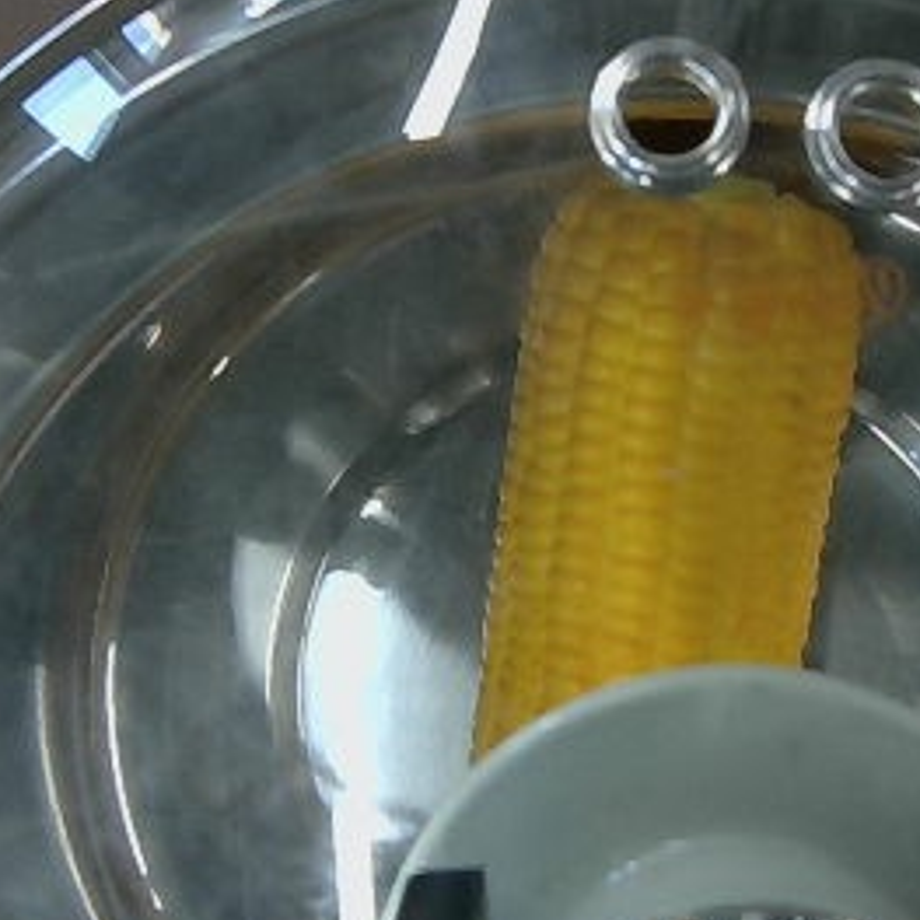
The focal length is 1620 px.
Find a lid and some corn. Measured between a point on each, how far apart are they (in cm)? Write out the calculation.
Lid: pixel (113, 564), depth ≈ 23.4 cm
Corn: pixel (659, 466), depth ≈ 23.3 cm
Offset across the image ≈ 8.0 cm
Depth offset = 23.4 - 23.3 = 0.1 cm
Straight-line distance = √(offset across the image² + depth offset²) = √(8.0² + 0.1²) = 8.0 cm
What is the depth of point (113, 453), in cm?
21.9
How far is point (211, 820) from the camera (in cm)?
25.5
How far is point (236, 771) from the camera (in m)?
0.259
